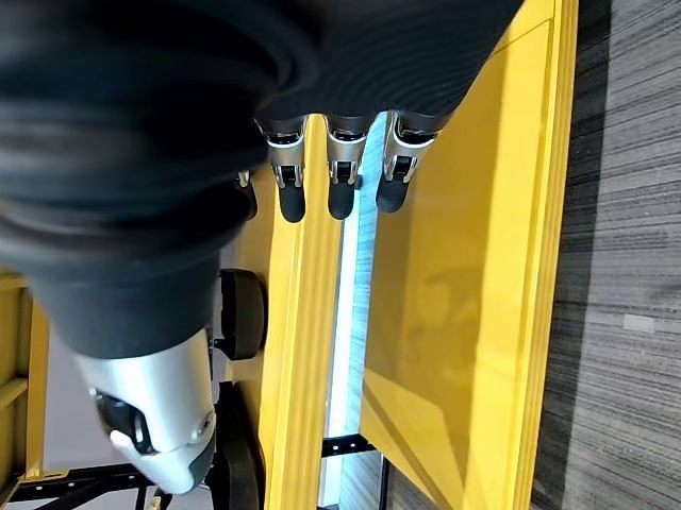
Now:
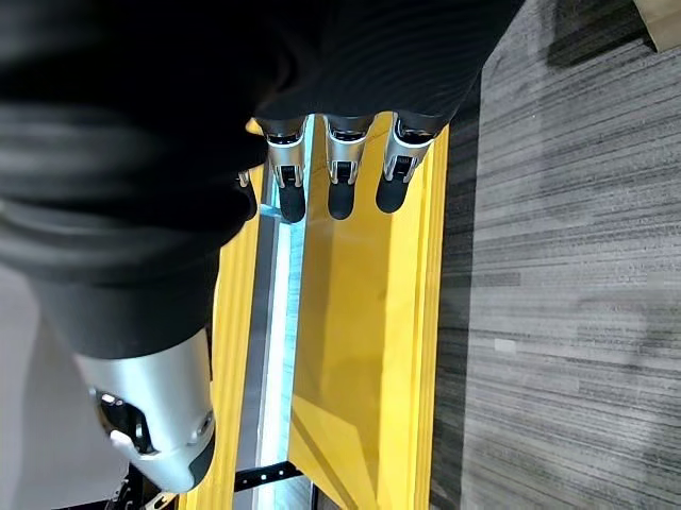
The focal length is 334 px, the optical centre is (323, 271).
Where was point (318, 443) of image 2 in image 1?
[394, 420]
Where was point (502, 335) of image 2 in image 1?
[636, 310]
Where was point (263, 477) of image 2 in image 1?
[335, 448]
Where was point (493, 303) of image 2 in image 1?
[624, 270]
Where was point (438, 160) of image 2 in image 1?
[563, 89]
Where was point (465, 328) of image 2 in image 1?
[582, 302]
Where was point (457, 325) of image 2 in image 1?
[570, 298]
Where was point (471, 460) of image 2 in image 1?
[580, 455]
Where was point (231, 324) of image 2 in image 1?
[313, 285]
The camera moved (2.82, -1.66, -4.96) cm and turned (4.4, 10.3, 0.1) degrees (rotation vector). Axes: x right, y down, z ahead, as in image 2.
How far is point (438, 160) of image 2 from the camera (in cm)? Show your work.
Same point in image 1: (563, 89)
Lens distortion: small
Corrected for the turn = (563, 89) rotated by (-4.4, -10.3, -0.1) degrees = (475, 137)
Shift in x = 475 - 438 = 37 px
Pixels from centre = 475 - 323 = 152 px
Depth = (focal length * move right - pixels from centre * move ahead) / shift = (334 * 2.82 - 152 * (-4.96)) / 37 = (941.88 - (-753.92)) / 37 = 1695.8 / 37 = 45.8 cm
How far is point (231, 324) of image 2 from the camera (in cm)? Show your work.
Same point in image 1: (313, 285)
Lens distortion: small
Corrected for the turn = (313, 285) rotated by (-4.4, -10.3, -0.1) degrees = (252, 312)
Shift in x = 252 - 231 = 21 px
Pixels from centre = 252 - 323 = -71 px
Depth = (focal length * move right - pixels from centre * move ahead) / shift = (334 * 2.82 - (-71) * (-4.96)) / 21 = (941.88 - 352.16) / 21 = 589.72 / 21 = 28.1 cm
